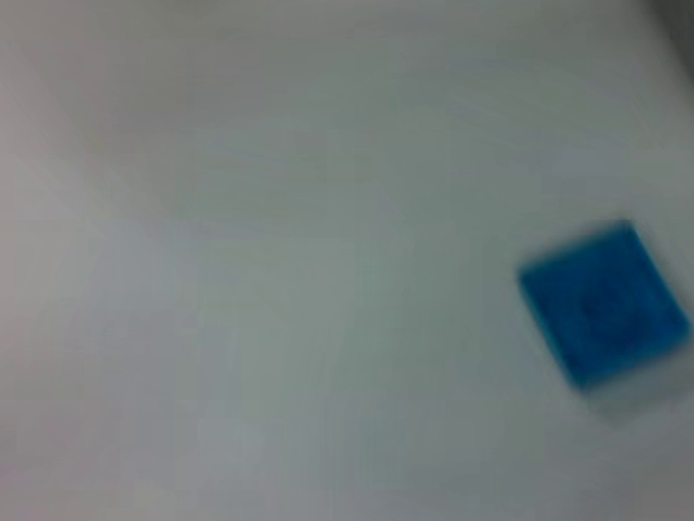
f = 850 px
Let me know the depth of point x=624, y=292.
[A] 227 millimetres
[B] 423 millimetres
A
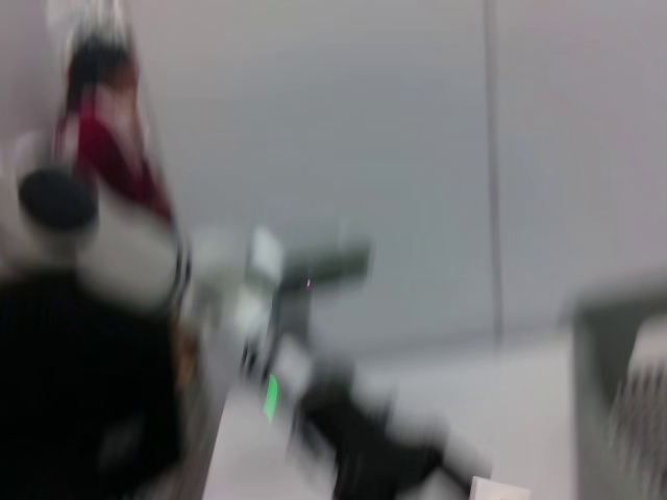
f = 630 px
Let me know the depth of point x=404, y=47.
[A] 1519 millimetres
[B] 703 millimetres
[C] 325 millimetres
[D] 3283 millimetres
B
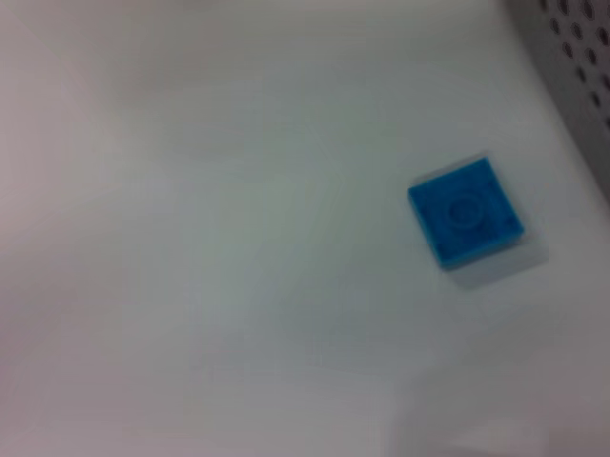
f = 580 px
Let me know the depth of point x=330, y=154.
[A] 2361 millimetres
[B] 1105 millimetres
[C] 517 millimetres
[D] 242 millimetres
D
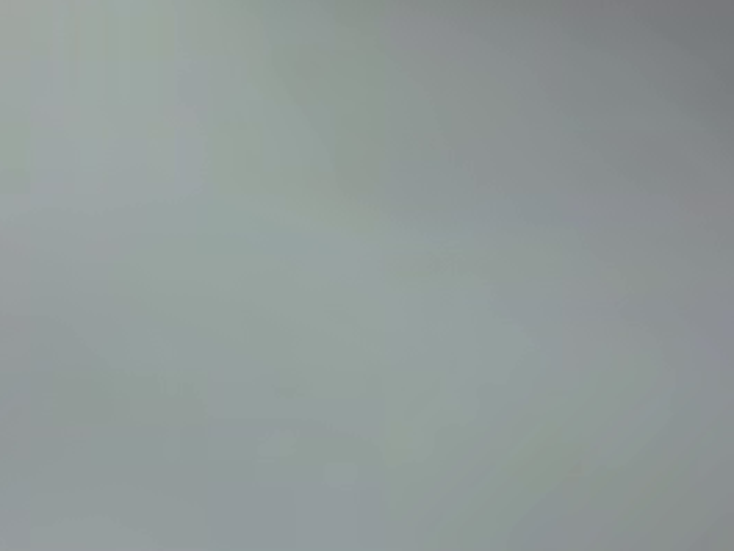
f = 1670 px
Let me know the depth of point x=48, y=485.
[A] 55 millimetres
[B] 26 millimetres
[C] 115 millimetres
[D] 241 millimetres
D
